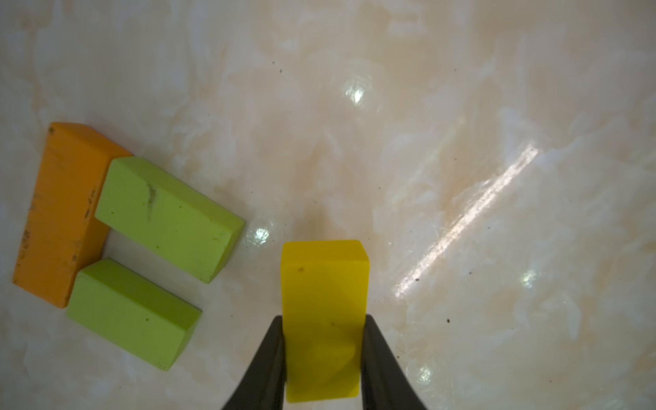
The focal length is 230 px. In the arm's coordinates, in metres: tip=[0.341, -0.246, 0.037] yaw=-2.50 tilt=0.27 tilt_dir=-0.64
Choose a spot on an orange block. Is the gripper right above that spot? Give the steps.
Orange block: pixel (60, 213)
Going straight down, the gripper lands at: (325, 329)
Gap right in the picture ≈ -0.125 m
Gap up in the picture ≈ 0.041 m
Picture right, in the arm's axes = (cos(yaw), sin(yaw)) = (cos(-2.50), sin(-2.50)) = (-0.801, -0.598)
Picture up, in the arm's axes = (-sin(yaw), cos(yaw)) = (0.598, -0.801)
Move = gap right · picture right + gap up · picture up = -0.125 · (-0.801, -0.598) + 0.041 · (0.598, -0.801) = (0.125, 0.042) m
Target = tip + move = (0.341, -0.246) + (0.125, 0.042) = (0.466, -0.204) m
Distance to move = √(0.125² + 0.042²) = 0.132 m
Lined up (within 0.02 m)? 0.132 ≥ 0.02, so no
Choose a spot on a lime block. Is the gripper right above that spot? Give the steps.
Lime block: pixel (167, 216)
Going straight down, the gripper lands at: (325, 329)
Gap right in the picture ≈ -0.072 m
Gap up in the picture ≈ 0.041 m
Picture right, in the arm's axes = (cos(yaw), sin(yaw)) = (cos(-2.50), sin(-2.50)) = (-0.801, -0.598)
Picture up, in the arm's axes = (-sin(yaw), cos(yaw)) = (0.598, -0.801)
Move = gap right · picture right + gap up · picture up = -0.072 · (-0.801, -0.598) + 0.041 · (0.598, -0.801) = (0.082, 0.010) m
Target = tip + move = (0.341, -0.246) + (0.082, 0.010) = (0.423, -0.236) m
Distance to move = √(0.082² + 0.010²) = 0.083 m
Lined up (within 0.02 m)? 0.083 ≥ 0.02, so no
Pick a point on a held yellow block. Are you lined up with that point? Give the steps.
Held yellow block: pixel (324, 312)
Going straight down, the gripper lands at: (325, 329)
Gap right in the picture ≈ 0.001 m
Gap up in the picture ≈ 0.017 m
Picture right, in the arm's axes = (cos(yaw), sin(yaw)) = (cos(-2.50), sin(-2.50)) = (-0.801, -0.598)
Picture up, in the arm's axes = (-sin(yaw), cos(yaw)) = (0.598, -0.801)
Move = gap right · picture right + gap up · picture up = 0.001 · (-0.801, -0.598) + 0.017 · (0.598, -0.801) = (0.009, -0.014) m
Target = tip + move = (0.341, -0.246) + (0.009, -0.014) = (0.350, -0.260) m
Distance to move = √(0.009² + (-0.014)²) = 0.017 m
Lined up (within 0.02 m)? 0.017 < 0.02, so yes
